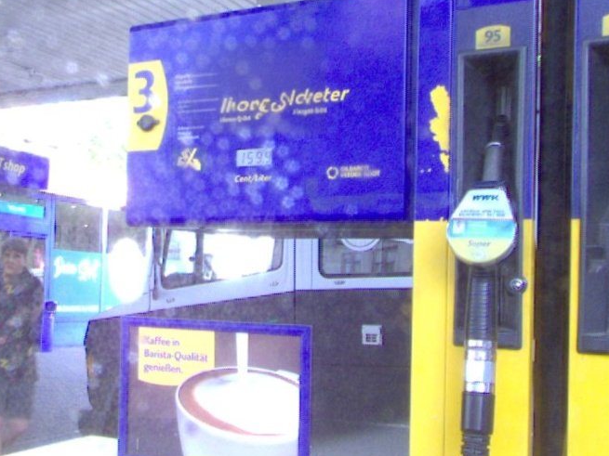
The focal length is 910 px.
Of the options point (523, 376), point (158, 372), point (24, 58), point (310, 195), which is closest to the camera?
point (310, 195)

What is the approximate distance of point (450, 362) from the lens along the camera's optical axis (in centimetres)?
533

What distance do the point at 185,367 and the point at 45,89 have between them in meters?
11.2

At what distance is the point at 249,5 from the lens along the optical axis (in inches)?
56.2

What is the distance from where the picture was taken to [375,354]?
5.50 metres

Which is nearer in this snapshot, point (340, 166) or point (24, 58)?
point (340, 166)

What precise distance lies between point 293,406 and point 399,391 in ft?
2.21

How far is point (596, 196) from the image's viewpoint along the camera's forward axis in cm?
131

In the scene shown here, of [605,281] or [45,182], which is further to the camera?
[45,182]

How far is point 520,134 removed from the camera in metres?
1.32

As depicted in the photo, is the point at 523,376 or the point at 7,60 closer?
the point at 523,376

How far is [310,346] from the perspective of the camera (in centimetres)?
564

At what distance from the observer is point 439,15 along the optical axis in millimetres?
1494

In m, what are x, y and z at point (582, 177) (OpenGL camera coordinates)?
(0.40, 0.07, -1.50)

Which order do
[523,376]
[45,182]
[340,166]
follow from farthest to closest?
1. [45,182]
2. [523,376]
3. [340,166]

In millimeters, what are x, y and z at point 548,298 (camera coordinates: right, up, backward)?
(343, -100, -1432)

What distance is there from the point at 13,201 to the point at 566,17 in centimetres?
1834

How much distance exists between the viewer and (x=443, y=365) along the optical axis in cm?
537

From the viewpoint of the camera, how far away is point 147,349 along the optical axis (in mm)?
6123

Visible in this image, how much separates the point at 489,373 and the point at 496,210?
164 inches

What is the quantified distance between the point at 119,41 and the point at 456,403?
4212 mm

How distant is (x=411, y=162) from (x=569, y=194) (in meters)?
0.23

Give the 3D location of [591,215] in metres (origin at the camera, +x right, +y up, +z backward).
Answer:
(0.36, 0.01, -1.29)
